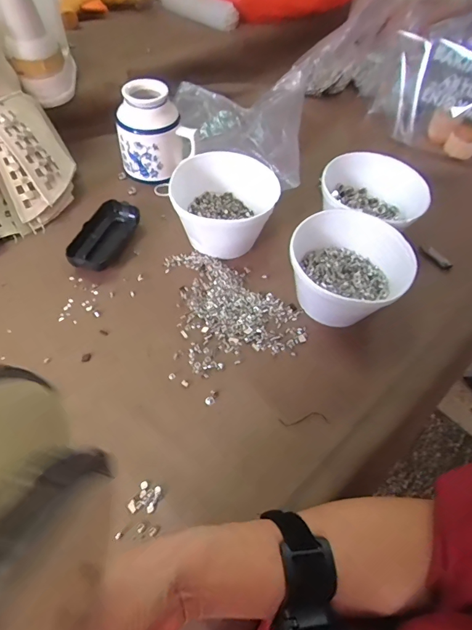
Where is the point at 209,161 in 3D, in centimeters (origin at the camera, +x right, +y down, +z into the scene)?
(-3.4, -19.7, 52.4)

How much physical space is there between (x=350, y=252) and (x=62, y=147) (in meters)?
0.41

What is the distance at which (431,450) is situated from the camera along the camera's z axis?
1.07 m

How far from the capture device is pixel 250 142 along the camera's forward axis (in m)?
0.57

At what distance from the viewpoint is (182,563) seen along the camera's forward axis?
25.1cm

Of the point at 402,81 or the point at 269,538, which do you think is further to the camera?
the point at 402,81

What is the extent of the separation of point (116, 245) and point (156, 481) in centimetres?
27.9

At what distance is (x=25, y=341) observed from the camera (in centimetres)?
43.7

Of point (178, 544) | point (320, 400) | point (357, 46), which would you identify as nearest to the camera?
point (178, 544)

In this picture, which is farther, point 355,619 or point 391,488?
point 391,488

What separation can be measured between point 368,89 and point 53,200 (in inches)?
25.09

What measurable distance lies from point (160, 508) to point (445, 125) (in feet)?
2.43

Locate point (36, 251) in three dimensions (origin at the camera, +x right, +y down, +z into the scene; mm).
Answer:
(-246, -78, 502)

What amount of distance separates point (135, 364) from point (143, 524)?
0.15m

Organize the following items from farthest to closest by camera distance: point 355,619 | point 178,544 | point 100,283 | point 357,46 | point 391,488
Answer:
1. point 391,488
2. point 357,46
3. point 100,283
4. point 355,619
5. point 178,544

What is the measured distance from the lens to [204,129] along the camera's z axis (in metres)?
0.64

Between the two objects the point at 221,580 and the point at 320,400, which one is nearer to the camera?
the point at 221,580

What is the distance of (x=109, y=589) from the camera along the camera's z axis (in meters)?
0.22

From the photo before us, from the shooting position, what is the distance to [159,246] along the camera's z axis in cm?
53.1

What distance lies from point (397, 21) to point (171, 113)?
0.47 m

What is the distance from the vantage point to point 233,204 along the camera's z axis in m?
0.55

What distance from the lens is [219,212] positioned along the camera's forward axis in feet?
1.80

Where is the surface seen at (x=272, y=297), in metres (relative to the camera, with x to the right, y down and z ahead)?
(0.044, -0.021, 0.487)
